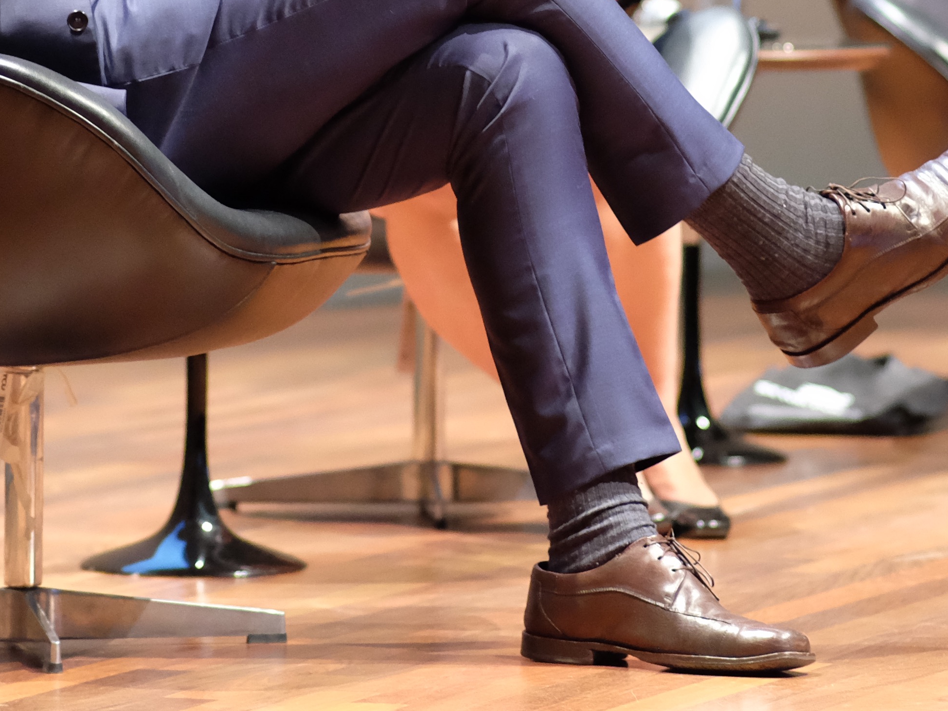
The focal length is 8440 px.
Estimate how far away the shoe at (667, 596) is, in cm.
782.0
